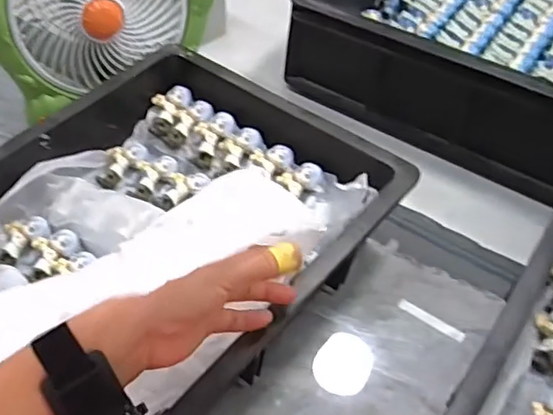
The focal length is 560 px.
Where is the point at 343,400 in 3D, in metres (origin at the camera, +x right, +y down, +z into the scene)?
(0.053, 0.159, 0.460)

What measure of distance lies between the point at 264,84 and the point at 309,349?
38.1 centimetres

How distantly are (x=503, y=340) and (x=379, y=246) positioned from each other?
18.4cm

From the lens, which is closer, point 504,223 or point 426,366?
point 426,366

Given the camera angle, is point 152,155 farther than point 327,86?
No

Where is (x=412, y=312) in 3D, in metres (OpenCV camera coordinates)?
(0.120, 0.097, 0.525)

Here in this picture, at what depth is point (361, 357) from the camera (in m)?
0.489

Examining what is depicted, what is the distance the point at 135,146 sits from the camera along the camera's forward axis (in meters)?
0.592

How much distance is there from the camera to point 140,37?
1.947ft

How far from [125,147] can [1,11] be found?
0.177m

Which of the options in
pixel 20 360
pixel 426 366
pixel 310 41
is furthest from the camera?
pixel 310 41

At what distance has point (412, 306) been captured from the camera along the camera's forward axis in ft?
1.735

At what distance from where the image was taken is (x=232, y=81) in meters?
0.601

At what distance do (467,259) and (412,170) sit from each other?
0.117m

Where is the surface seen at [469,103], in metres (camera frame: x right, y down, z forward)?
(0.200, -0.108, 0.638)

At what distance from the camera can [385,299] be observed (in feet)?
1.740

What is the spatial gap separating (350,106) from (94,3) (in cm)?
31.6

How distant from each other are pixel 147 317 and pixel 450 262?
0.369 m

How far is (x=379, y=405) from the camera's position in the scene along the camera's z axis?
1.511 feet

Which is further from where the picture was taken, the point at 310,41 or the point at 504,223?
the point at 310,41

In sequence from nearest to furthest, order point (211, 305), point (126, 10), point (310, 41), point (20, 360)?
point (20, 360) < point (211, 305) < point (126, 10) < point (310, 41)

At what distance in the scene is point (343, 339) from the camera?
19.58 inches

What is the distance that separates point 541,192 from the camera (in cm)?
62.7
